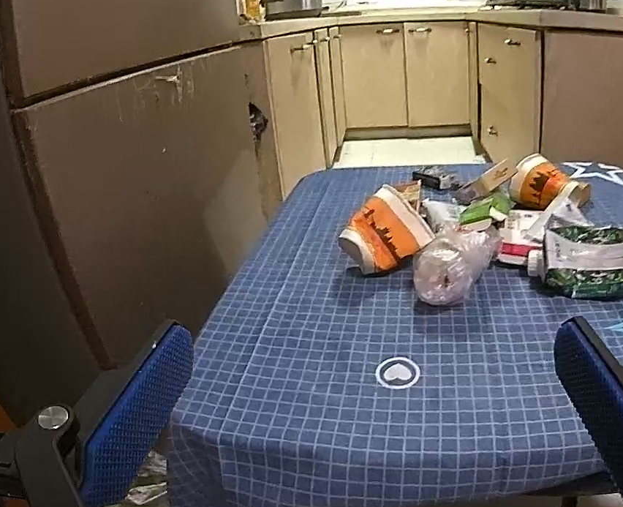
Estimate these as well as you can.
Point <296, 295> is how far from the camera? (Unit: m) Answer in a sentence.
From the lens, point <296, 295> is about 0.47 m away.
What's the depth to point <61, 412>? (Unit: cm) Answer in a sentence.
Along the camera's viewing axis, point <61, 412> is 8 cm out.
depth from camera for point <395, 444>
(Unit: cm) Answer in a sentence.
The depth of point <395, 444> is 30 cm.
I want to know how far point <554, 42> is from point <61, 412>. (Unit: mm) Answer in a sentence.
The direct distance between point <554, 42> and point <61, 412> works out to 1332 mm.
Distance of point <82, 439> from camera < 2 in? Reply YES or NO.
NO
